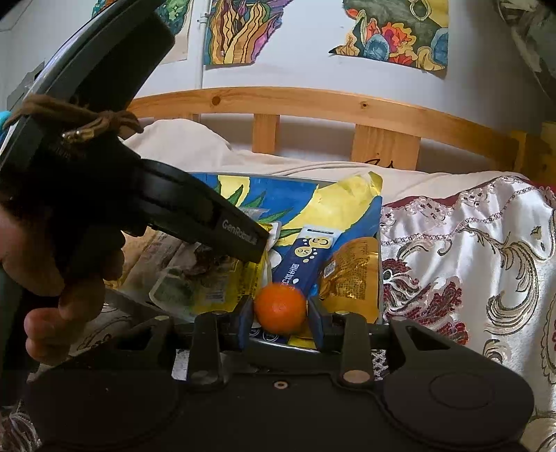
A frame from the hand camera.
The spot at pixel (316, 30) sits 394 mm from the camera.
Of the spot at pixel (286, 361) and the spot at pixel (465, 137), the one farther from the camera is the spot at pixel (465, 137).
Looking through the camera, the spot at pixel (253, 85) is about 484 mm away.
